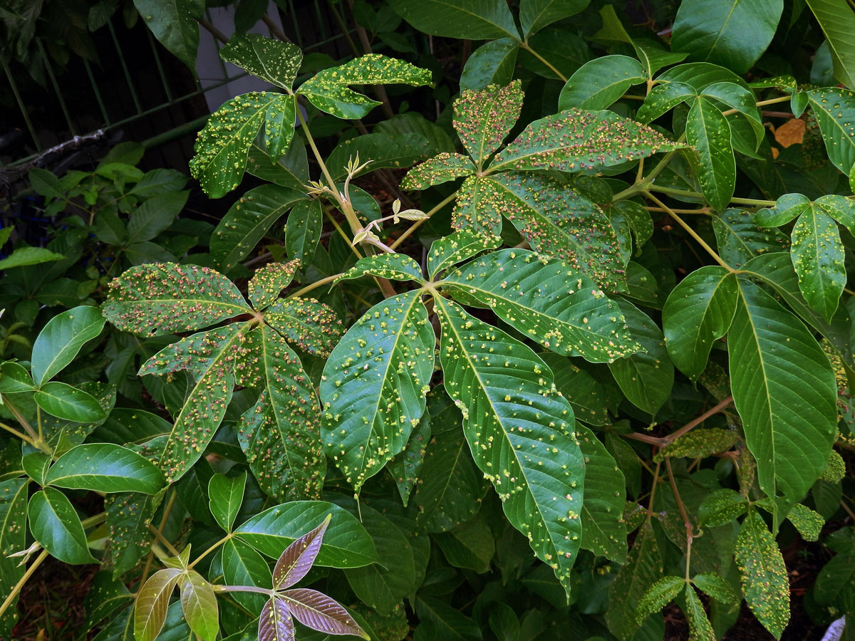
**How far does the purple tinted young leaf near x=299, y=556 lie from the point of view of this shot?**
36.0 centimeters

**How far does the small green leaflet near x=516, y=433 lie from the point of view of this shot?**
36.4 centimeters

**Measure the small green leaflet near x=516, y=433 for me, longest side.**
13.9 centimeters

**Could you work out the distance between the small green leaflet near x=516, y=433 and the purple tinted young leaf near x=299, y=556?**
10.9 centimeters

